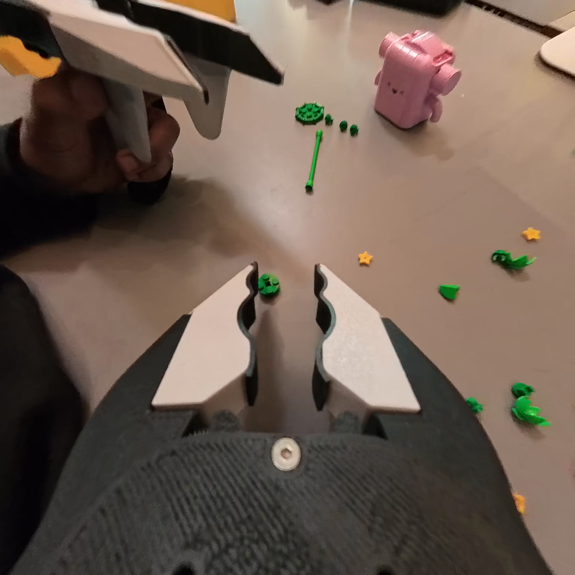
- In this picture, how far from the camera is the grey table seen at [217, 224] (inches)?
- 8.0 in
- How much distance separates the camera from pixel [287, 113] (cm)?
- 24.9 cm
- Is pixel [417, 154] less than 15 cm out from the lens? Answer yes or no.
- no
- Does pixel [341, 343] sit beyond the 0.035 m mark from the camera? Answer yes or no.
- yes
